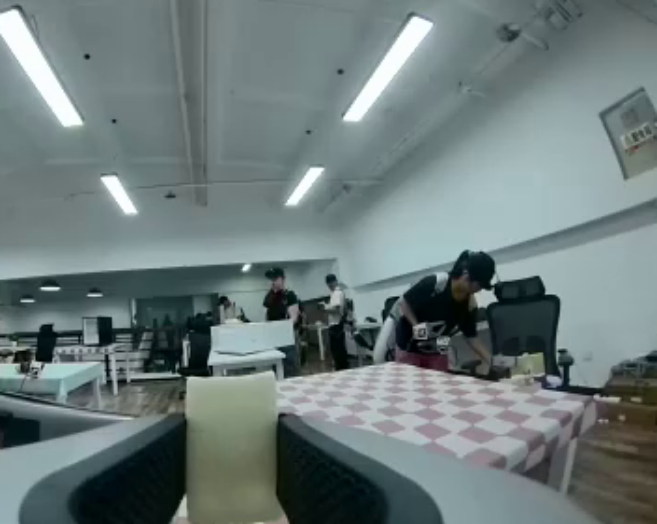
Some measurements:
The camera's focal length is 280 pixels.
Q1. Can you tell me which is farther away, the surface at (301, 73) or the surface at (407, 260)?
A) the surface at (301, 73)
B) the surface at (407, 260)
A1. B) the surface at (407, 260)

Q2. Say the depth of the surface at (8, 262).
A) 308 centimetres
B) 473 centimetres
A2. A) 308 centimetres

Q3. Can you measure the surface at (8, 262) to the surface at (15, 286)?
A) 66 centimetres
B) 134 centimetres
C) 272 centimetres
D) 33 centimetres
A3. A) 66 centimetres

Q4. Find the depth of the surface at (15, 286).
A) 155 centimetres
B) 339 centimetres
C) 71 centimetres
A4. B) 339 centimetres

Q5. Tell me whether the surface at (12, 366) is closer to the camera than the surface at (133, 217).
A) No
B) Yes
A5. B) Yes

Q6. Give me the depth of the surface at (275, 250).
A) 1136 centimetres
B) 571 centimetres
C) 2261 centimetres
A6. B) 571 centimetres

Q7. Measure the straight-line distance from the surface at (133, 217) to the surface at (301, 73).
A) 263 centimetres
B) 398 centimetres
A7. B) 398 centimetres

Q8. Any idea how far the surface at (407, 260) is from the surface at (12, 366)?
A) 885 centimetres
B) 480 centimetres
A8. B) 480 centimetres

